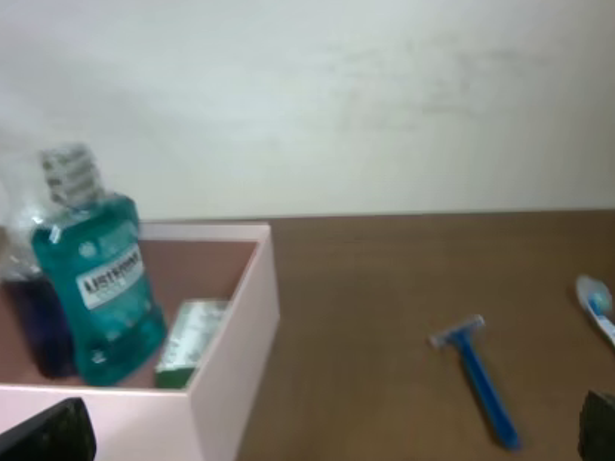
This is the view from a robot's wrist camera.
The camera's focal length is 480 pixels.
Right or left: which way to slide the gripper toward the teal mouthwash bottle?
A: right
B: left
B
What depth would a depth sensor at the camera report for the teal mouthwash bottle?
A: 314 mm
B: 495 mm
A
